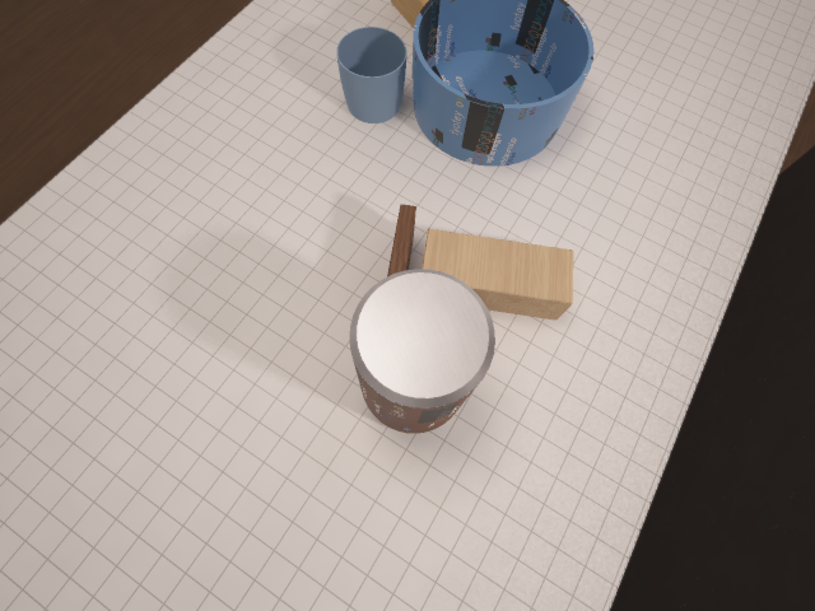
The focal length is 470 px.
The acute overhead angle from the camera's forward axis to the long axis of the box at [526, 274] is 86°.
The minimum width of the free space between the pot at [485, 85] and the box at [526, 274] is 8.9 cm.
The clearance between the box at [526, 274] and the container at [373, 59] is 13.1 cm.
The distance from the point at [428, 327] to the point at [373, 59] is 29.7 cm.
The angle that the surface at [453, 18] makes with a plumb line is 2°.
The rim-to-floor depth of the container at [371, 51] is 4.9 cm.
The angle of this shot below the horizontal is 68°.
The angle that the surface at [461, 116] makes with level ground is 89°.
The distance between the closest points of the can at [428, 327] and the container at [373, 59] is 19.5 cm.
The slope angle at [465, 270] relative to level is 0°.
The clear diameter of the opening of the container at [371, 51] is 5.5 cm.
